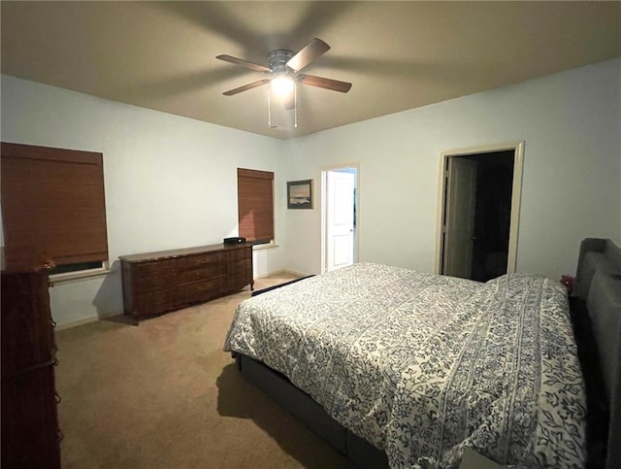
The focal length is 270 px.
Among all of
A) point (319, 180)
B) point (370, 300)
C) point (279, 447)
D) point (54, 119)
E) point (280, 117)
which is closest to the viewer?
point (279, 447)

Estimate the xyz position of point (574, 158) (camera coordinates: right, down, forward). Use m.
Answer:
(2.42, -0.69, 2.43)

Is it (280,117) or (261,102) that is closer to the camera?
(261,102)

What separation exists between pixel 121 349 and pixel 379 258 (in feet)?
10.5

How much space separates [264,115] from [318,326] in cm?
304

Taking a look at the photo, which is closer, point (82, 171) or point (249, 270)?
point (82, 171)

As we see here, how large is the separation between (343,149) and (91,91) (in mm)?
3148

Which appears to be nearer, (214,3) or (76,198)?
(214,3)

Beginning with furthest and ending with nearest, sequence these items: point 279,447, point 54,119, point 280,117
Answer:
point 280,117 > point 54,119 > point 279,447

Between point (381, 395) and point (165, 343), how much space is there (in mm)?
2325

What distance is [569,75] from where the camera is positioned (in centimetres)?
240

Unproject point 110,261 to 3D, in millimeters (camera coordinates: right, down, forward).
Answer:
(-2404, 326, 3186)

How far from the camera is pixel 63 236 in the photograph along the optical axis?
284 cm

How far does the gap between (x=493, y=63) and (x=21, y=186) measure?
451cm

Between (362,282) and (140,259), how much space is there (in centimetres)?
248

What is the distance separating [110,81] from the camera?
8.46ft

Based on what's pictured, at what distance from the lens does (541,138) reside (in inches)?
102

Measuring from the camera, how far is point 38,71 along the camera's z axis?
94.0 inches

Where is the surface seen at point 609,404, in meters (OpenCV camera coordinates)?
(0.97, 0.55, 0.86)

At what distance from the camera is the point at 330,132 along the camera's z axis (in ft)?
14.1

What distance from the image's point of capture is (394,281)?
2.46m

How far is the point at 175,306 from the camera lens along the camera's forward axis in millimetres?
3332

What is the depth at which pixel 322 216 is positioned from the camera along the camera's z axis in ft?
15.1
